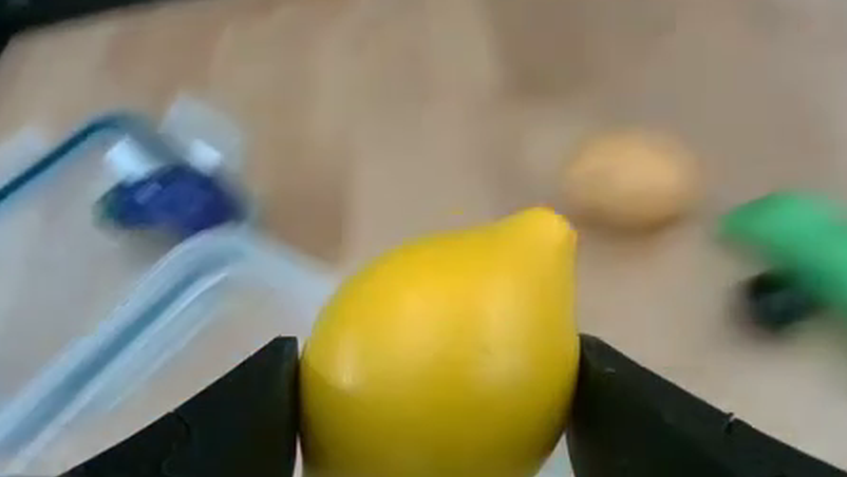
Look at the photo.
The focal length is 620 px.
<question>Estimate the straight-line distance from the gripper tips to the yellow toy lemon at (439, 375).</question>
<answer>2.7 cm</answer>
